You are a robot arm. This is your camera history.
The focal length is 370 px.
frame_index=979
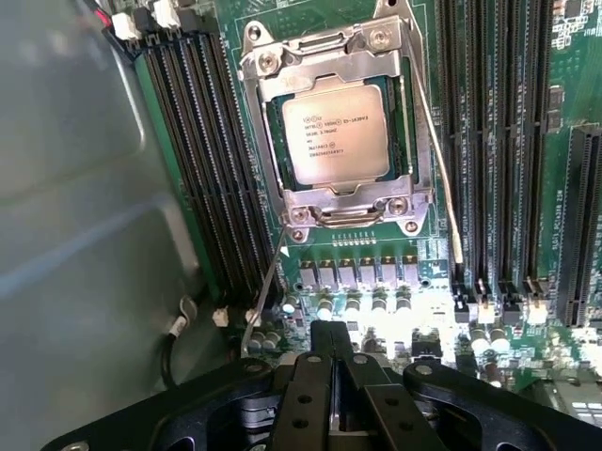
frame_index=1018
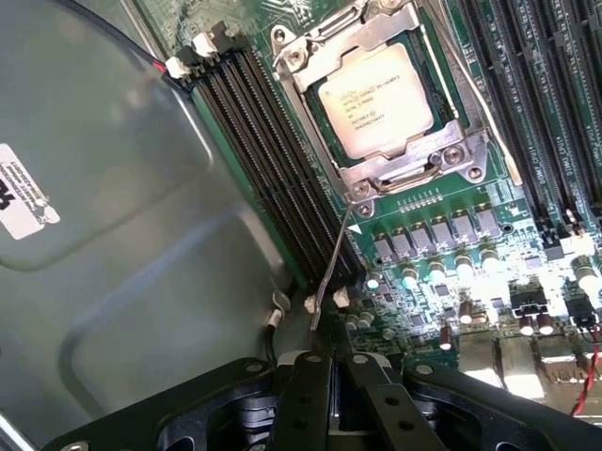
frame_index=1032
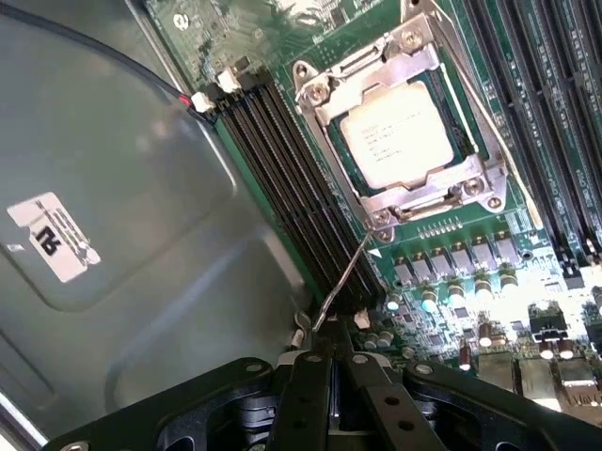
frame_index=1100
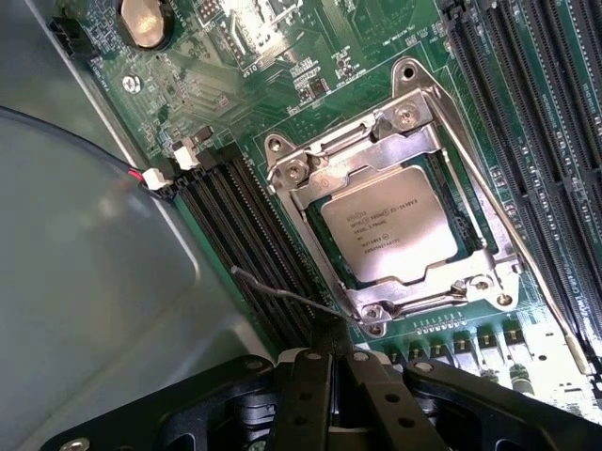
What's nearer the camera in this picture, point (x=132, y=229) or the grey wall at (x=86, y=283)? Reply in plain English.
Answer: Between point (x=132, y=229) and the grey wall at (x=86, y=283), the one closer to the camera is the grey wall at (x=86, y=283).
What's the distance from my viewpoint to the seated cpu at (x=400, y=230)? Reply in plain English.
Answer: The depth at the seated cpu at (x=400, y=230) is 141 millimetres.
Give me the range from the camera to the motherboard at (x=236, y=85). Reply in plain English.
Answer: Along the camera's viewing axis, the motherboard at (x=236, y=85) is 147 millimetres out.
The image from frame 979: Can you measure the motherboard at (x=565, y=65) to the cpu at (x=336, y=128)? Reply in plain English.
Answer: As the crow flies, the motherboard at (x=565, y=65) to the cpu at (x=336, y=128) is 88 millimetres.
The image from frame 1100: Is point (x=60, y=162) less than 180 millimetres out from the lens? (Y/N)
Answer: Y
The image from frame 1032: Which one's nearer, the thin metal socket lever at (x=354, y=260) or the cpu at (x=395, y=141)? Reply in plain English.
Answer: Weighing the thin metal socket lever at (x=354, y=260) against the cpu at (x=395, y=141) for camera distance, the nearer is the cpu.
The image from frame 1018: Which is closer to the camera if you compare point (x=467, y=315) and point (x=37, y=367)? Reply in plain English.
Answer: Measured from the camera, the closer of point (x=467, y=315) and point (x=37, y=367) is point (x=37, y=367).
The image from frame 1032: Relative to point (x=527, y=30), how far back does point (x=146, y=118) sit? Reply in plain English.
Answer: Relative to the camera, point (x=146, y=118) is deeper than point (x=527, y=30) by 42 millimetres.
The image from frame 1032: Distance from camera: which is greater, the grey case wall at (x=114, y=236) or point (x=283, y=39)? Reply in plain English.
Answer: Of the grey case wall at (x=114, y=236) and point (x=283, y=39), the more distant from the viewpoint is point (x=283, y=39).
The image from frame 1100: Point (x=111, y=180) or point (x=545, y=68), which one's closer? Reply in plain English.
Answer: Between point (x=545, y=68) and point (x=111, y=180), the one that comes first in depth is point (x=545, y=68).
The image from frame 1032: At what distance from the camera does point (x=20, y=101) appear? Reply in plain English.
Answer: Point (x=20, y=101) sits 135 millimetres from the camera.
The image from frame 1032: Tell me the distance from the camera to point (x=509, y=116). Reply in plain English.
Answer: From where the picture was taken, point (x=509, y=116) is about 152 millimetres away.
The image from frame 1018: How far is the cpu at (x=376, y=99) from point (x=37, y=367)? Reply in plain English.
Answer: The segment joining the cpu at (x=376, y=99) and point (x=37, y=367) has a length of 161 millimetres.
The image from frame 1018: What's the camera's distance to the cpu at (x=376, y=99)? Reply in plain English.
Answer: From the lens, the cpu at (x=376, y=99) is about 164 millimetres away.
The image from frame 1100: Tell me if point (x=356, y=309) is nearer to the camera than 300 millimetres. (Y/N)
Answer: Y
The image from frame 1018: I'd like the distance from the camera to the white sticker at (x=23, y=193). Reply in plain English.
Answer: From the lens, the white sticker at (x=23, y=193) is about 125 millimetres away.
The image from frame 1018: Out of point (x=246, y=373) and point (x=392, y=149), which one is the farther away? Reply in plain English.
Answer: Of point (x=246, y=373) and point (x=392, y=149), the one farther from the camera is point (x=392, y=149).
